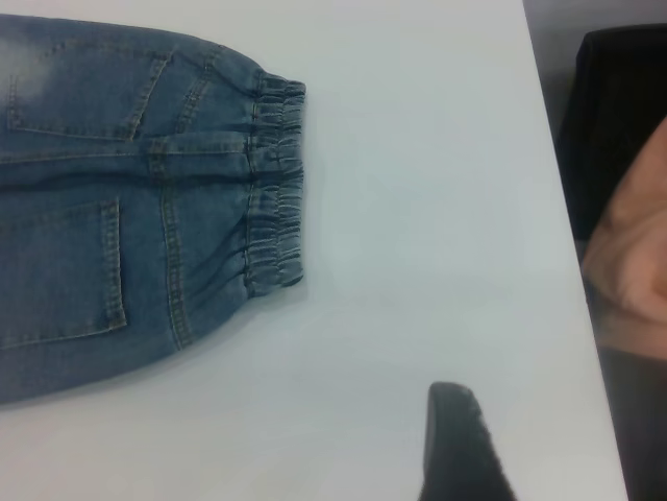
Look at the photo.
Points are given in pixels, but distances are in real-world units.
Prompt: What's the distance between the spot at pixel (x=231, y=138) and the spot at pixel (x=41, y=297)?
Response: About 18.2 cm

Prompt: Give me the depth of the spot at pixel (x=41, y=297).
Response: About 44.5 cm

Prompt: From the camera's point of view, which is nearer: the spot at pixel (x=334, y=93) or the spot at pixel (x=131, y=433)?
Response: The spot at pixel (x=131, y=433)

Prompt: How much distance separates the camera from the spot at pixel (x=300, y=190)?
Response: About 48.7 cm

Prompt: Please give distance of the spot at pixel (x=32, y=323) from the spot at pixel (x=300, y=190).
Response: About 21.0 cm

